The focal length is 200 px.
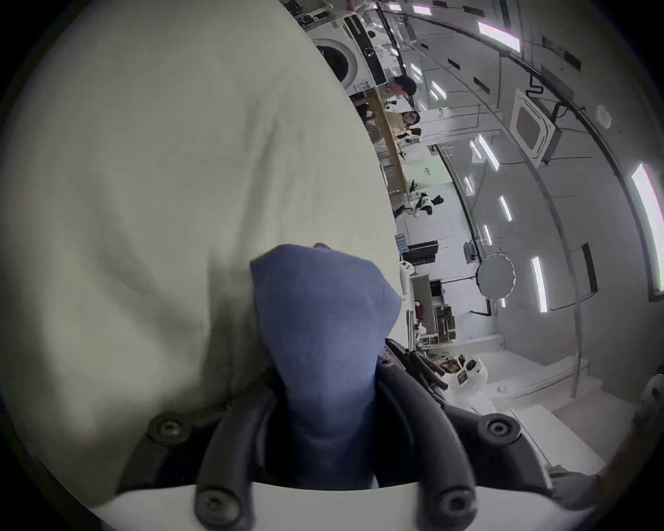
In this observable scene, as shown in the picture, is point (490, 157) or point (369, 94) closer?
point (369, 94)

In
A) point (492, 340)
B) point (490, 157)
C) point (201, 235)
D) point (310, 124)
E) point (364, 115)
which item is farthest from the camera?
point (492, 340)

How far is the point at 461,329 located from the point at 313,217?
29.239 ft

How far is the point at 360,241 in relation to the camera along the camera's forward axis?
27.0 centimetres

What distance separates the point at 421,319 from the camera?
3.249 metres

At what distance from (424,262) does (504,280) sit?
448.1cm

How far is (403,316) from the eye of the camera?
1.962 ft

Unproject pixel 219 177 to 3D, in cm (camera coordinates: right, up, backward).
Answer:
(-5.1, 4.0, -7.4)

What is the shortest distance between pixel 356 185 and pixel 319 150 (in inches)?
5.63

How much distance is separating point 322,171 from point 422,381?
25.3 centimetres

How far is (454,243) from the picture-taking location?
7010 millimetres

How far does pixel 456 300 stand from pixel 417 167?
5.488 m

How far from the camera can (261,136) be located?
3.98 inches

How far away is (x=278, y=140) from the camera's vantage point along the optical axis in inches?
4.65

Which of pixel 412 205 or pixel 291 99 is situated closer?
pixel 291 99

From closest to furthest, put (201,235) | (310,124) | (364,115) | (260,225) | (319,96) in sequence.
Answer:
(201,235)
(260,225)
(310,124)
(319,96)
(364,115)

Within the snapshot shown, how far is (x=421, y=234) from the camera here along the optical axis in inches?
182.90

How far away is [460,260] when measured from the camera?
6868 millimetres

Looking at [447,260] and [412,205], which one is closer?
[412,205]

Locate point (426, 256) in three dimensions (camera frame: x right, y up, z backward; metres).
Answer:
(3.375, 0.350, -6.577)

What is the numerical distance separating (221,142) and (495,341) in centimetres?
925.0

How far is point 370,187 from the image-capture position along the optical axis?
0.481 m

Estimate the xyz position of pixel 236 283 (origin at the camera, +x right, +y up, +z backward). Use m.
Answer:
(-0.041, -0.008, -0.079)
